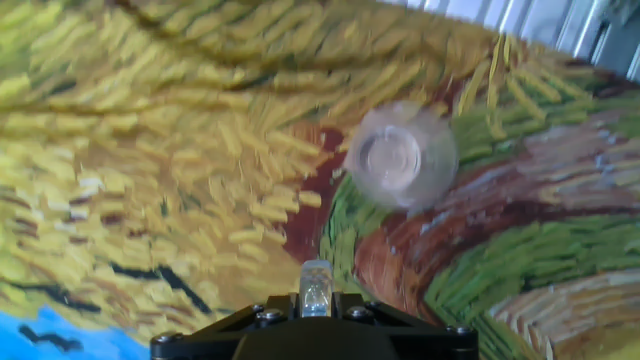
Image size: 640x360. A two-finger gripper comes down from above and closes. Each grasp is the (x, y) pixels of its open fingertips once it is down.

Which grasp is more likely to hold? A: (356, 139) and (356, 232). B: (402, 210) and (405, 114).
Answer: B

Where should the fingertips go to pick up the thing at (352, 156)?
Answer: [[399, 212], [411, 116]]

